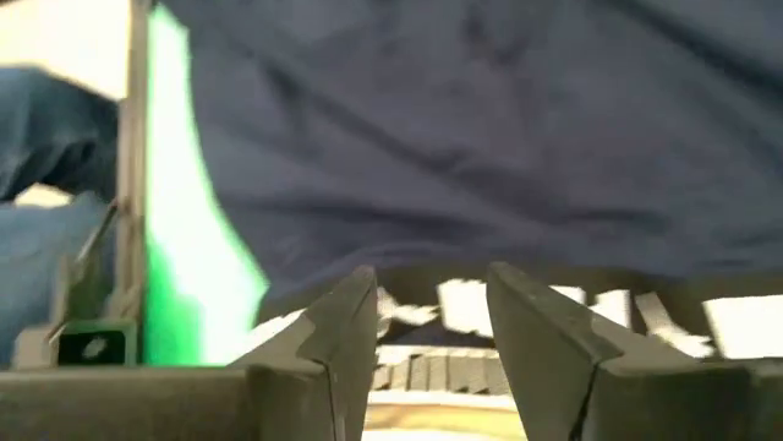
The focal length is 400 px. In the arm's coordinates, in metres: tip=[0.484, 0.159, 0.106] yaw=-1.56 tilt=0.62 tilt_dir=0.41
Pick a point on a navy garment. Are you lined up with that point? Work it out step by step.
Navy garment: at (520, 130)
Spot straight below the gripper: (465, 297)
Error right in the picture: about 0.033 m
Error up in the picture: about 0.088 m
Picture right, in the arm's axes = (cos(yaw), sin(yaw)) = (cos(-1.56), sin(-1.56)) = (0.011, -1.000)
Picture up, in the arm's axes = (-sin(yaw), cos(yaw)) = (1.000, 0.011)
Move = error right * picture right + error up * picture up = 0.033 * (0.011, -1.000) + 0.088 * (1.000, 0.011) = (0.088, -0.032) m
Target = tip + move = (0.484, 0.159) + (0.088, -0.032) = (0.572, 0.127) m
Distance to move = sqrt(0.088^2 + (-0.032)^2) = 0.094 m
Lined up (within 0.02 m)? 0.094 >= 0.02, so no
